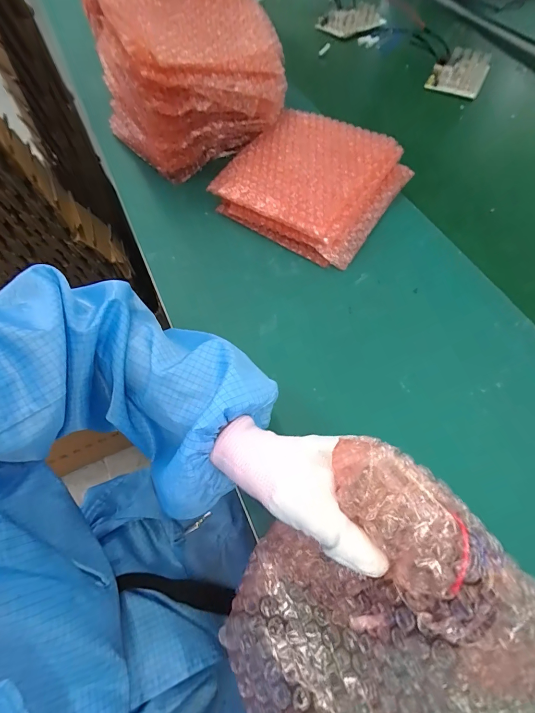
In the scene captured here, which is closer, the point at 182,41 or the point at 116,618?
the point at 116,618

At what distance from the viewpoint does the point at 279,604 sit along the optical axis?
0.730 feet

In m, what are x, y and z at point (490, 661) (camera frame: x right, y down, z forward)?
(0.100, 0.137, 0.153)

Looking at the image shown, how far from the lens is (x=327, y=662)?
7.95 inches

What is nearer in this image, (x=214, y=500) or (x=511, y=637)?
(x=511, y=637)

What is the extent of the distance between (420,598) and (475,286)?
1.096 feet

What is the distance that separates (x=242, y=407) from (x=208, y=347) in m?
0.07

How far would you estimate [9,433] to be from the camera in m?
0.21

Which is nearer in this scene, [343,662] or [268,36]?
[343,662]

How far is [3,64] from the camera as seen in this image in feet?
1.88

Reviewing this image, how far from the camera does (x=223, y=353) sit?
0.860ft

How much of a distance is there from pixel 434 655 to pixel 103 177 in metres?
0.93

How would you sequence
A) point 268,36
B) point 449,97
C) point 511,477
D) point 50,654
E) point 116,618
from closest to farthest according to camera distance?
point 50,654 < point 116,618 < point 511,477 < point 268,36 < point 449,97

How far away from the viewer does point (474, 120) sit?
58.2cm

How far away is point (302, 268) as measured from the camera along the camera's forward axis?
15.85 inches

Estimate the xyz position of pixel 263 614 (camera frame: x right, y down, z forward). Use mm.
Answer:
(-3, 166, 220)

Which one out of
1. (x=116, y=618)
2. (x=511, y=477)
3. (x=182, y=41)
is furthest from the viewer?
(x=182, y=41)

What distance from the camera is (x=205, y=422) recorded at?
215 millimetres

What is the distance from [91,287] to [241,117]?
1.028 ft

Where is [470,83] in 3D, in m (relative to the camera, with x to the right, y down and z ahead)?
(0.367, -0.494, 0.621)

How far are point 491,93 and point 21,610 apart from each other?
2.996ft

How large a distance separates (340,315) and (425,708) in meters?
0.30

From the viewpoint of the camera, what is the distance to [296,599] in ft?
0.74
